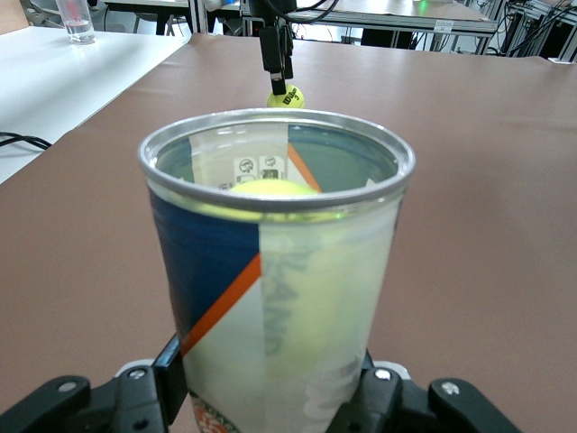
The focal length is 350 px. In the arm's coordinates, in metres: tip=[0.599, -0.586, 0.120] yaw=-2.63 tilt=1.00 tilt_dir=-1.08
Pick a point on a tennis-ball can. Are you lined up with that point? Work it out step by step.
Tennis-ball can: pixel (275, 274)
Going straight down, the gripper lands: below the image
Error right in the image ≈ 0.004 m
Error up in the image ≈ -0.033 m, ignoring height (the point only appears above the landing spot because of the viewpoint)
Image right, in the arm's axes = (cos(yaw), sin(yaw)) = (cos(-2.63), sin(-2.63)) = (-0.872, -0.490)
Image up, in the arm's axes = (-sin(yaw), cos(yaw)) = (0.490, -0.872)
Move = error right · image right + error up · image up = 0.004 · (-0.872, -0.490) + (-0.033) · (0.490, -0.872) = (-0.020, 0.027) m
Goal = tip + move = (0.599, -0.586) + (-0.020, 0.027) = (0.579, -0.559) m
Distance to move = √((-0.020)² + 0.027²) = 0.034 m
Lined up (within 0.02 m)? 0.034 ≥ 0.02, so no
